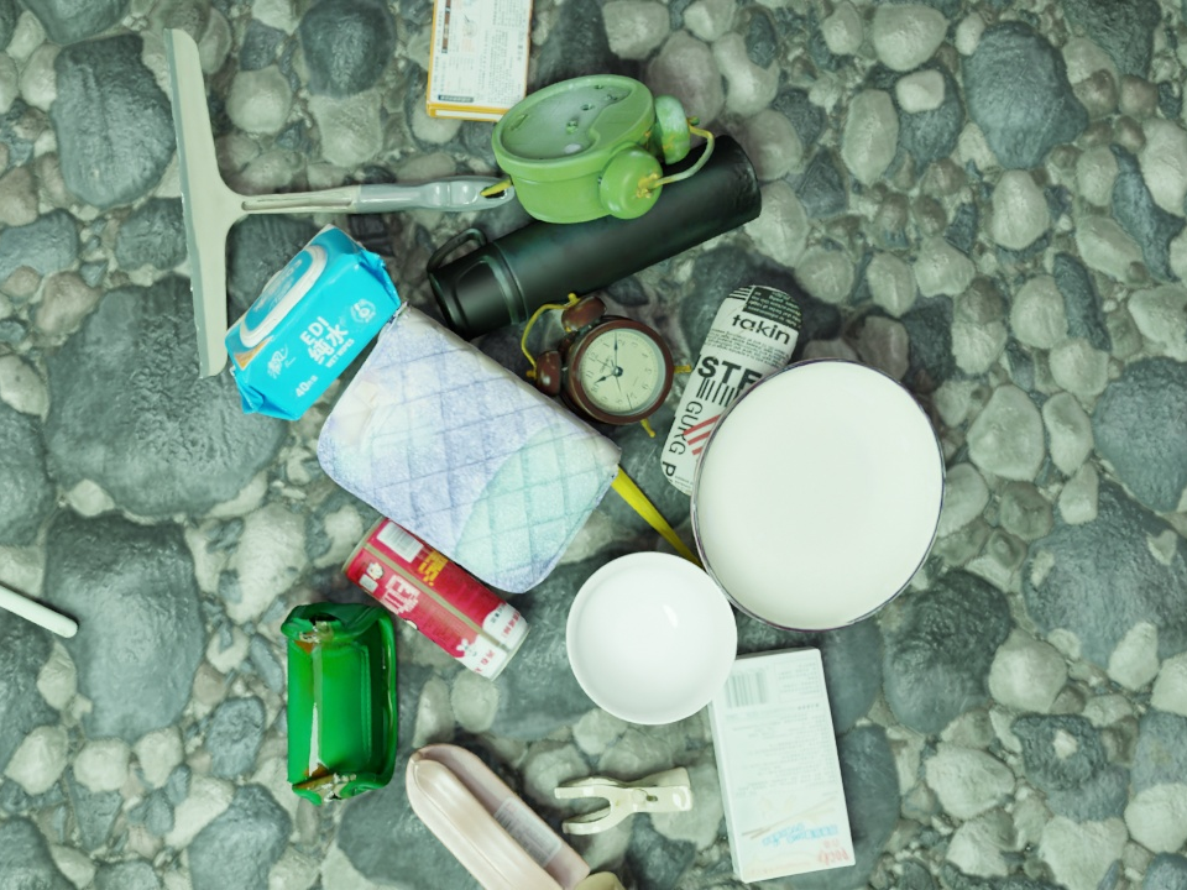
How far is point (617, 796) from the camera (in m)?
0.800
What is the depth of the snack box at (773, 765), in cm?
82.6
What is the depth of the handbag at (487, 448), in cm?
80.5
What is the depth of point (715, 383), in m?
0.809
